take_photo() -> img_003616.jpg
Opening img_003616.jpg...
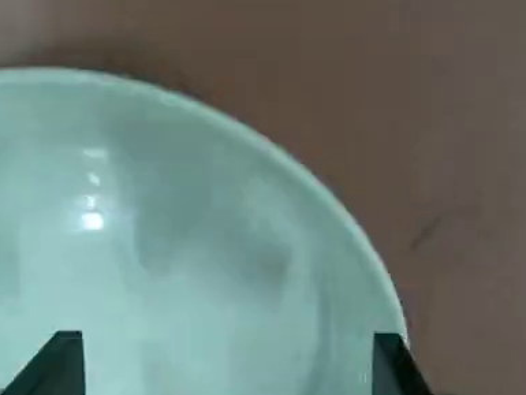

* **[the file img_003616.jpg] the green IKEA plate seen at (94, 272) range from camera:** 0.178 meters.
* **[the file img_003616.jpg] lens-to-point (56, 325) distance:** 0.185 meters.
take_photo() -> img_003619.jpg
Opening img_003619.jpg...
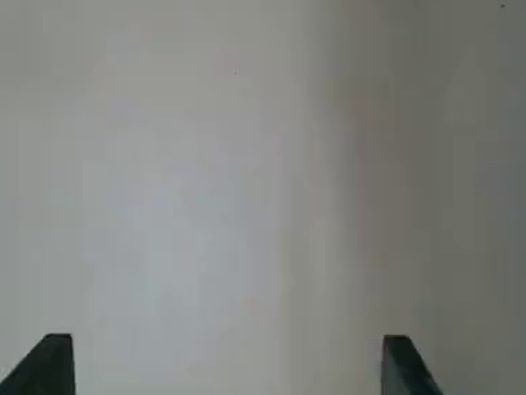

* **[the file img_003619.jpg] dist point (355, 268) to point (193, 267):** 0.187 meters.
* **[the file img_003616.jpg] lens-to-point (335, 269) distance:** 0.166 meters.
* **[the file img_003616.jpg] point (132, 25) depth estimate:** 0.147 meters.
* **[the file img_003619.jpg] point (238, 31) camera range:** 0.566 meters.
